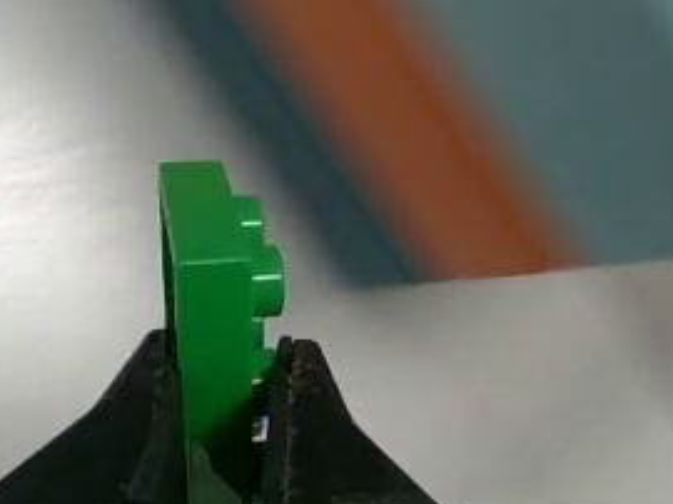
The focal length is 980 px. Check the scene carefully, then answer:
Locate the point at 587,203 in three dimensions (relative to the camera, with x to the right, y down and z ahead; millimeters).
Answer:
(55, -11, 220)

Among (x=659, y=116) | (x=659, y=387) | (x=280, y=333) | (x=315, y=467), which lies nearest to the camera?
(x=315, y=467)

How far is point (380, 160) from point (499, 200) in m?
0.050

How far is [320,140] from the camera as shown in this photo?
314 millimetres

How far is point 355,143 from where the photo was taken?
11.59 inches

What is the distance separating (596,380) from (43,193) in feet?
0.811

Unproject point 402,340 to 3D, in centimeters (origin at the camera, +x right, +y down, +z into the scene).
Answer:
(2.6, 3.6, 40.2)

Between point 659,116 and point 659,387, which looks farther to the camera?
point 659,387

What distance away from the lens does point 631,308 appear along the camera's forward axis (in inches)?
17.48

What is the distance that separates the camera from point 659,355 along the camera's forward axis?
44.7 cm

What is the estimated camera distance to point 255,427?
0.127m

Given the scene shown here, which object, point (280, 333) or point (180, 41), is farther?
point (280, 333)

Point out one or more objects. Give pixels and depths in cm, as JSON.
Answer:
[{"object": "green lego", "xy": [220, 243], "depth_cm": 11.9}]

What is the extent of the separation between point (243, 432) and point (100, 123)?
0.261 m

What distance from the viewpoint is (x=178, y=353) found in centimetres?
12.5

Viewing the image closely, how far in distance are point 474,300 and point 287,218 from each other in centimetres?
8.9

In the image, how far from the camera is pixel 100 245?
0.361 meters

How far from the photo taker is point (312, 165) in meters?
0.335
